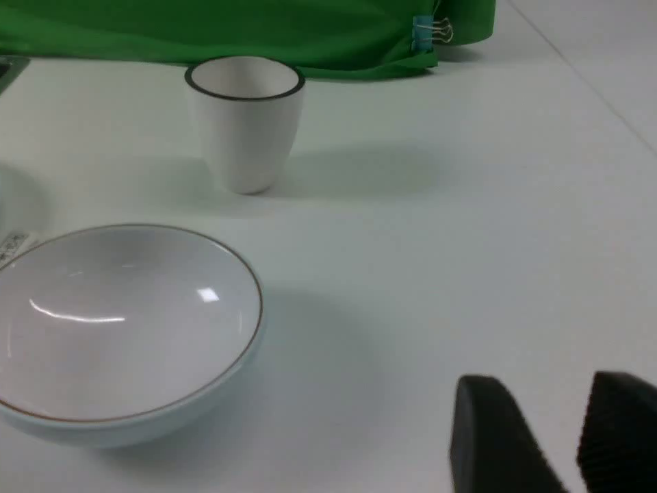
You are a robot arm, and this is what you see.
Distance of point (358, 24) from the lens?
24.4 inches

Point (142, 349) — depth?
12.2 inches

please estimate depth for point (112, 263)
12.8 inches

How far does the camera sit from point (293, 255)?
15.2 inches

Checking: how far is point (288, 177) from my camera right now?
18.2 inches

For this image, is the camera closer to point (500, 224) or not, when compared with point (181, 78)?
yes

How far is point (112, 263) to point (181, 78)?
12.8 inches

